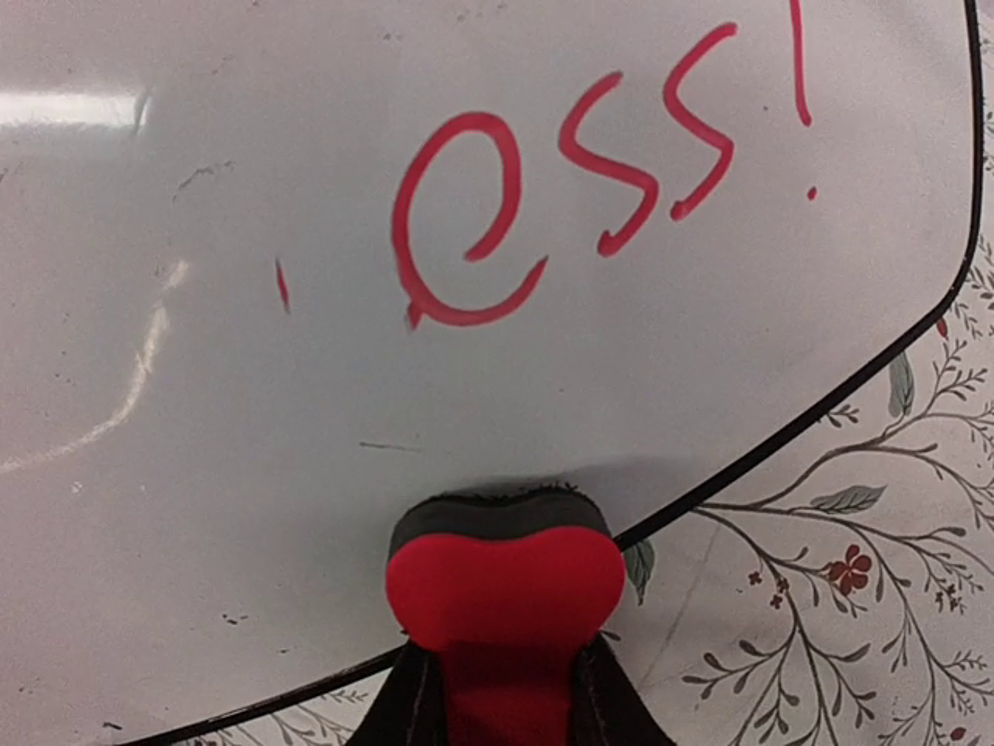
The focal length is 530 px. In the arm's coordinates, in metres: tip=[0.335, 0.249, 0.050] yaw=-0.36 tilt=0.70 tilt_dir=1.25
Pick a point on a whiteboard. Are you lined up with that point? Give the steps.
Whiteboard: pixel (350, 260)
Spot straight below the gripper: (507, 641)
Gap right in the image ≈ -0.018 m
Gap up in the image ≈ 0.059 m
Image right, in the arm's axes = (cos(yaw), sin(yaw)) = (cos(-0.36), sin(-0.36)) = (0.936, -0.352)
Image up, in the arm's axes = (-sin(yaw), cos(yaw)) = (0.352, 0.936)
Move = gap right * image right + gap up * image up = -0.018 * (0.936, -0.352) + 0.059 * (0.352, 0.936) = (0.004, 0.062) m
Target = tip + move = (0.335, 0.249) + (0.004, 0.062) = (0.339, 0.311) m
Distance to move = sqrt(0.004^2 + 0.062^2) = 0.062 m
Lined up (within 0.02 m)? 0.062 >= 0.02, so no
